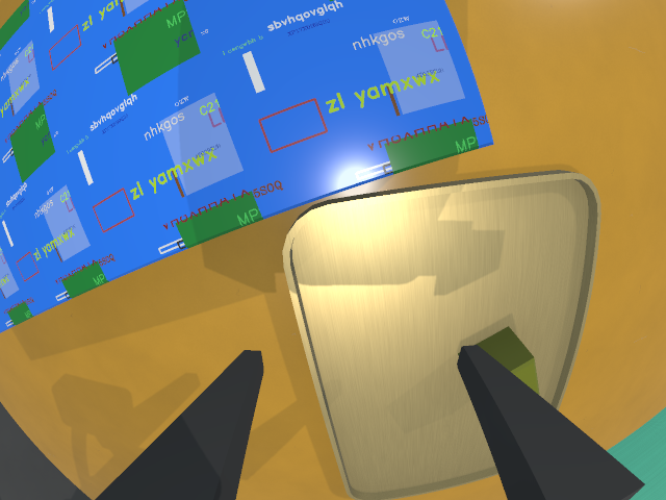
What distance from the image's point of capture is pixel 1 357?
0.165 m

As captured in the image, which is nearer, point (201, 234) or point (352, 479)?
point (201, 234)

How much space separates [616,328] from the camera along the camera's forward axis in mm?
150

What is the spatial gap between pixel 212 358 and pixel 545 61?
8.51 inches

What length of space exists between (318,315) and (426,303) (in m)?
0.048

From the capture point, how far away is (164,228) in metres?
0.072

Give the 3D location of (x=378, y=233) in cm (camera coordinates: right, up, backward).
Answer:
(1.8, 0.6, -12.6)

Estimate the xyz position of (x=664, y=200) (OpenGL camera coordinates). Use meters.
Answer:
(0.209, 0.031, -0.121)

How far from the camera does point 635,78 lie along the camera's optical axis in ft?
0.327

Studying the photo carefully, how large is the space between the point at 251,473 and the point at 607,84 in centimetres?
32.6

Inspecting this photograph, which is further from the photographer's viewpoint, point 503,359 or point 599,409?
point 599,409

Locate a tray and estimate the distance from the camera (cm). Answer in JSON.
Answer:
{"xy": [431, 301], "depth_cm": 13.6}

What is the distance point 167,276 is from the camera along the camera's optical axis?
13.6cm

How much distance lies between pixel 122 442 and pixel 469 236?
28.4 cm

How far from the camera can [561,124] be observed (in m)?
0.112

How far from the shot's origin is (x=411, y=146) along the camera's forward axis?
66mm

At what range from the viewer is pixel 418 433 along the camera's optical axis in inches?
6.55

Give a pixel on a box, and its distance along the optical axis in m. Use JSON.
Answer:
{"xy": [181, 129], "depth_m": 0.064}

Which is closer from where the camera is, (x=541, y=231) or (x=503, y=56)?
(x=503, y=56)
